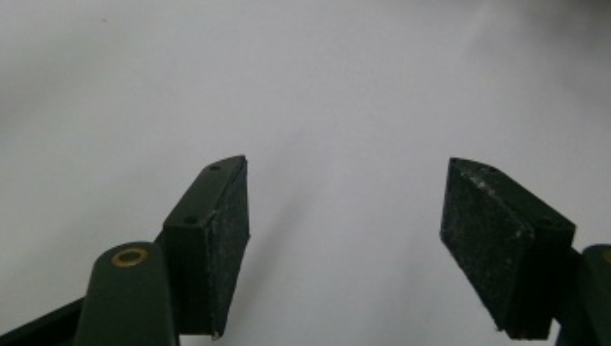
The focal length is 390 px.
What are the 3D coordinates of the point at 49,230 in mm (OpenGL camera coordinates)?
(-90, -20, -136)

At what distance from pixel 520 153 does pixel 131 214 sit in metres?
0.19

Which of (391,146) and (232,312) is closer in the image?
(232,312)

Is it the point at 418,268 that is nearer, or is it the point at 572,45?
the point at 418,268

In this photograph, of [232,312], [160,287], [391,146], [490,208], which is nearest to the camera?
[160,287]

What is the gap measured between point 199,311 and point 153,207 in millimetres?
84

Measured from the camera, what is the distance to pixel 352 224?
166 millimetres

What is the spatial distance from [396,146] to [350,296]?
3.00 inches

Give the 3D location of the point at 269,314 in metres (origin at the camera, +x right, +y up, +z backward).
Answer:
(-0.013, -0.052, -0.142)

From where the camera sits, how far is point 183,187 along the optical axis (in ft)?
0.51

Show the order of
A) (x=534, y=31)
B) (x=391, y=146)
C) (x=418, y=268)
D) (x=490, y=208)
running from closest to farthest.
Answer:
1. (x=490, y=208)
2. (x=418, y=268)
3. (x=391, y=146)
4. (x=534, y=31)

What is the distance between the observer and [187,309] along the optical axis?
7.5 centimetres

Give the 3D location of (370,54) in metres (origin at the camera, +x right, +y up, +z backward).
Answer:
(0.035, 0.063, -0.209)

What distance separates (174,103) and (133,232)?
2.30 inches

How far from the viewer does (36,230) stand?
0.445ft

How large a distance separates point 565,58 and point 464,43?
0.247 feet

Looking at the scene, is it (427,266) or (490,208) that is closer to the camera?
(490,208)

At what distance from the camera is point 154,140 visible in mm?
160

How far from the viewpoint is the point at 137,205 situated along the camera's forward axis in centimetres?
14.7

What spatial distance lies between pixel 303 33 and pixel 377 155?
2.98 inches

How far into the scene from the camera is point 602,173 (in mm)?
216

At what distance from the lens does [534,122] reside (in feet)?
0.72

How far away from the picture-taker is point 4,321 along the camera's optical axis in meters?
0.12
